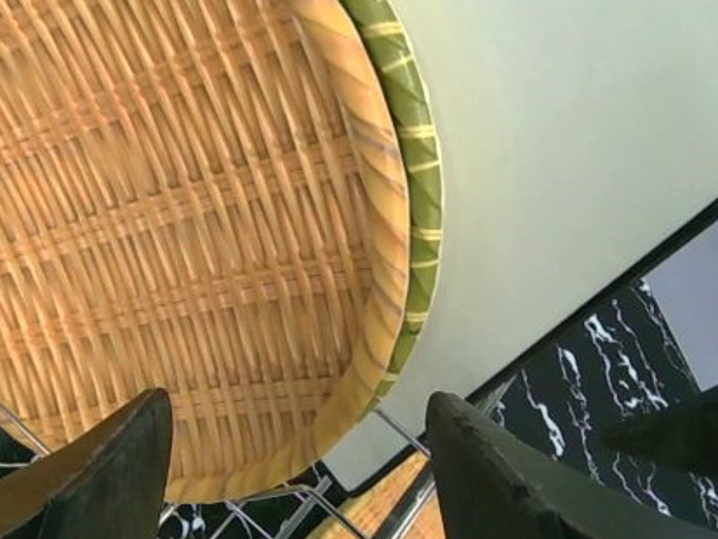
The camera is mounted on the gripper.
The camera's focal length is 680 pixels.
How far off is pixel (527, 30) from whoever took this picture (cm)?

13.8 cm.

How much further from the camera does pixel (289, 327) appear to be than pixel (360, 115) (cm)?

3.3 cm.

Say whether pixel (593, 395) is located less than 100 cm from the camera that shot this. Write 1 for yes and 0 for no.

1

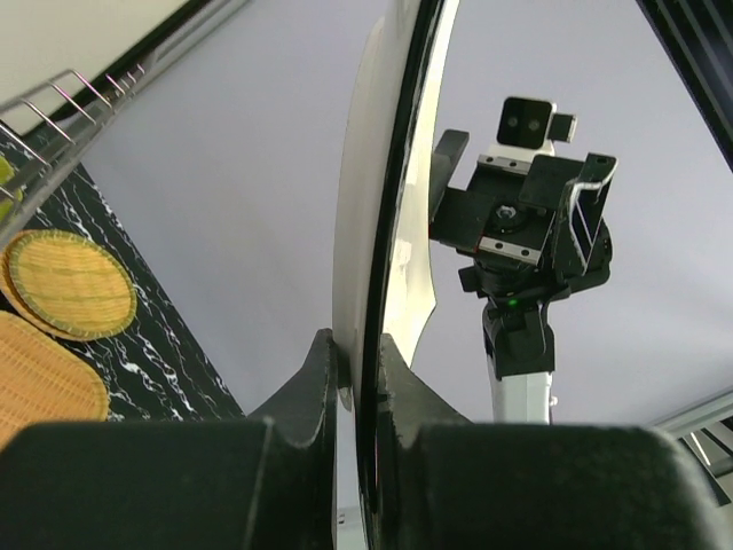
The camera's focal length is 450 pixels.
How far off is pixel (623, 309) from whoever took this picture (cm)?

74.0 cm.

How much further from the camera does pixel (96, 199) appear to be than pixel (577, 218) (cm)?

52.7 cm.

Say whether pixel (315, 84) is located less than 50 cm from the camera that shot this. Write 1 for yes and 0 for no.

0

